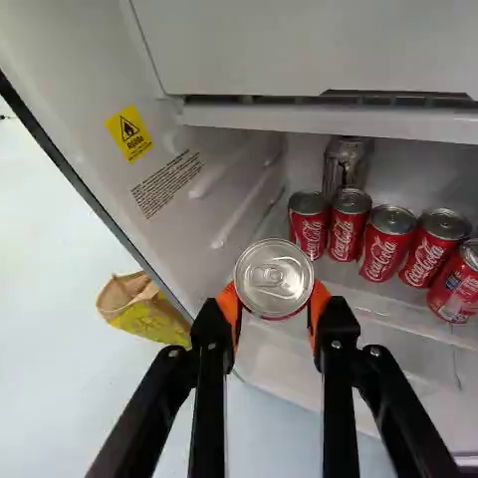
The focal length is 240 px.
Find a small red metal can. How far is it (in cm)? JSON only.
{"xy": [308, 232], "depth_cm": 33.0}
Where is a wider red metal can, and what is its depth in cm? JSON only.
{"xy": [467, 287], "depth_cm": 25.0}
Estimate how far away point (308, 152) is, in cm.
46.3
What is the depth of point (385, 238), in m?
0.283
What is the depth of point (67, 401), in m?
0.629
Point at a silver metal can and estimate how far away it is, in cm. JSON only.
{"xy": [345, 164], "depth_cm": 33.9}
